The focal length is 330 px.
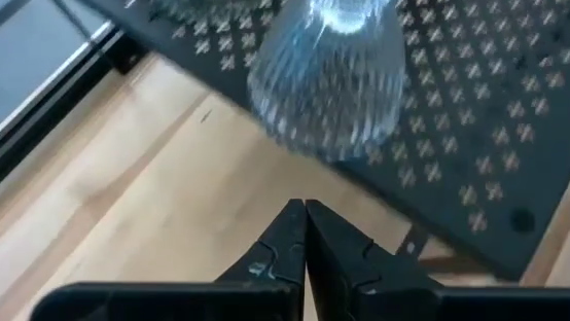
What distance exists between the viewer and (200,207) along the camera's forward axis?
0.887 feet

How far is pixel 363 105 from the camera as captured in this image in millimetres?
143

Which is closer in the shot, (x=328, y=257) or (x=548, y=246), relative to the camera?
(x=328, y=257)

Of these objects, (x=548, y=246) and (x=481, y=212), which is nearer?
(x=481, y=212)

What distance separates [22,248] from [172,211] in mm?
125

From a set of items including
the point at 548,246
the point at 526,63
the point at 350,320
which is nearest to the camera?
the point at 350,320

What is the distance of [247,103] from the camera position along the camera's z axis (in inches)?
5.89

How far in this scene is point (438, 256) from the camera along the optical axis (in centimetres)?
17.8

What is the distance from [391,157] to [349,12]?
0.198ft

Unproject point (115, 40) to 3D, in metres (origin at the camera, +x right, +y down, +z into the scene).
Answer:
(-0.151, -0.107, 0.290)

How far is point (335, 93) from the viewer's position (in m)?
0.14

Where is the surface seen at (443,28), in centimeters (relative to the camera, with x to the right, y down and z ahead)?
(7.5, -6.3, 16.0)

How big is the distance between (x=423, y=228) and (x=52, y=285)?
0.892ft

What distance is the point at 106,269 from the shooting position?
255 mm

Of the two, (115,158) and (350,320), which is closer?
(350,320)

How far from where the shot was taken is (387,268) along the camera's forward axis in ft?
0.21

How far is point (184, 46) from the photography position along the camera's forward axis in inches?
6.20

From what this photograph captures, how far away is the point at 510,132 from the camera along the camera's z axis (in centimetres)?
14.4

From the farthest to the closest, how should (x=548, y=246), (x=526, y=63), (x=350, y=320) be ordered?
(x=548, y=246) > (x=526, y=63) > (x=350, y=320)

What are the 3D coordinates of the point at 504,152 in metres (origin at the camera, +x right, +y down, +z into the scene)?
(0.092, -0.003, 0.141)

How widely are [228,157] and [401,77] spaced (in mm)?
170

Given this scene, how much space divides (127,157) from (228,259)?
125 millimetres

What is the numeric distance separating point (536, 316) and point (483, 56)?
0.15m
